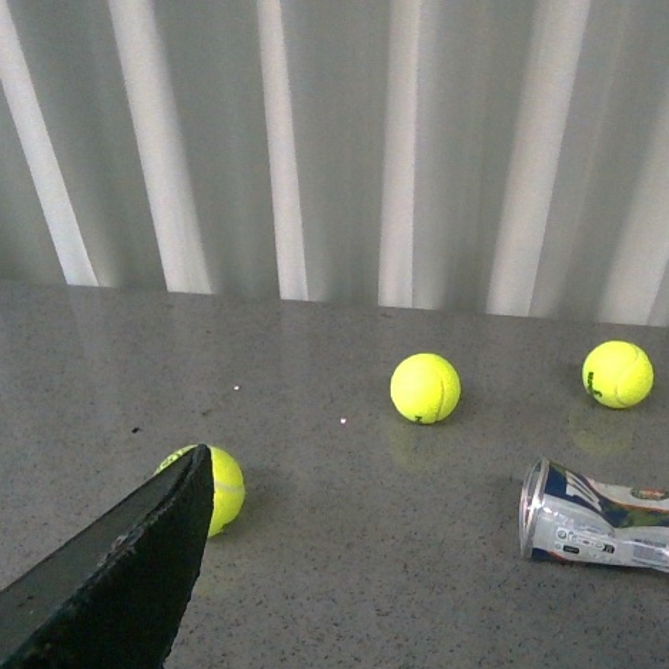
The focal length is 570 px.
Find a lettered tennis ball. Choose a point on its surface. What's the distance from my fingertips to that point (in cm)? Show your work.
Where the fingertips would meet: at (438, 470), depth ≈ 10.2 cm
Lettered tennis ball: at (425, 388), depth ≈ 52.9 cm
Forward = object depth - fingertip depth = 52.9 - 10.2 = 42.7 cm
Right of the fingertips ≈ 2.6 cm
Down from the fingertips ≈ 1.4 cm
Distance = √(forward² + right² + down²) = √(42.7² + 2.6² + 1.4²) = 42.8 cm
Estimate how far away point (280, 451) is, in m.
0.515
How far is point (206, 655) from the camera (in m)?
0.351
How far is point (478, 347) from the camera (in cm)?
69.7
